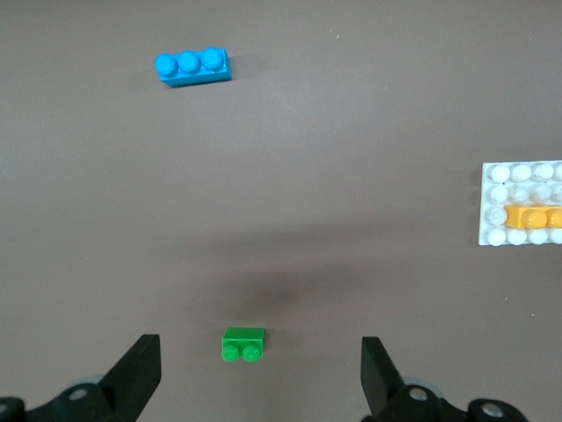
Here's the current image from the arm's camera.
If this image were projected onto a thin translucent screen, which side of the blue three-stud brick located at (188,68) would the yellow block located at (522,217) seem to be on, right or left, to someone standing beside the projector?
right
Tearing strips off a print of this image starting at its top, which of the yellow block located at (522,217) or the green brick located at (241,342) is torn away first?
the yellow block
If a tool must reach the blue three-stud brick located at (188,68) from the side facing the yellow block located at (522,217), is that right or left, from the camera's view?
right
